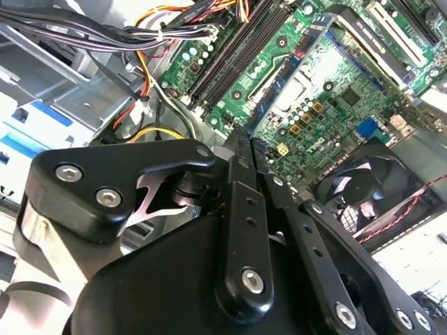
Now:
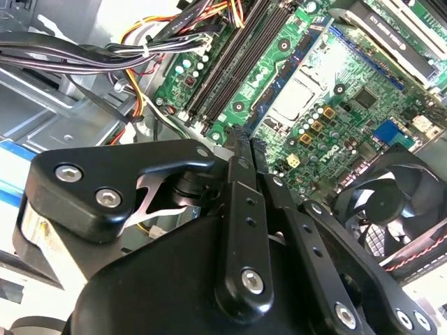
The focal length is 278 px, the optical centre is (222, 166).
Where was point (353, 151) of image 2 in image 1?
[337, 144]
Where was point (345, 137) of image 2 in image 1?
[330, 130]
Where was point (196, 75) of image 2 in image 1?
[201, 62]
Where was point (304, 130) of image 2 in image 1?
[295, 121]
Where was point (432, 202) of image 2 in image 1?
[398, 186]
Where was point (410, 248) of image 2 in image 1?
[376, 224]
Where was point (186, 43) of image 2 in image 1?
[195, 32]
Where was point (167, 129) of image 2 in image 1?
[170, 111]
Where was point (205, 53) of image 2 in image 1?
[211, 43]
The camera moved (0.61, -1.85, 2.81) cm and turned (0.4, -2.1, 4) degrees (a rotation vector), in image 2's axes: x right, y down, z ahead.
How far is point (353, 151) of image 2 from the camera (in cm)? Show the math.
Same point in image 1: (337, 144)
Lens distortion: small
Without the rotation = (337, 144) rotated by (-0.4, 2.1, -4) degrees = (347, 137)
Parallax in y = 137 - 151 = -14 px
Pixels from centre = 137 - 166 = -29 px
Depth = (focal length × move down - pixels from centre × move ahead) / parallax = (278 × (-1.85) - (-29) × 2.81) / (-14) = (-514.3 - (-81.49)) / (-14) = -432.81 / (-14) = 30.9 cm
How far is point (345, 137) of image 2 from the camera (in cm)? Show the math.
Same point in image 1: (330, 130)
Lens distortion: small
Without the rotation = (330, 130) rotated by (-0.4, 2.1, -4) degrees = (339, 124)
Parallax in y = 124 - 137 = -13 px
Pixels from centre = 124 - 166 = -42 px
Depth = (focal length × move down - pixels from centre × move ahead) / parallax = (278 × (-1.85) - (-42) × 2.81) / (-13) = (-514.3 - (-118.02)) / (-13) = -396.28 / (-13) = 30.5 cm
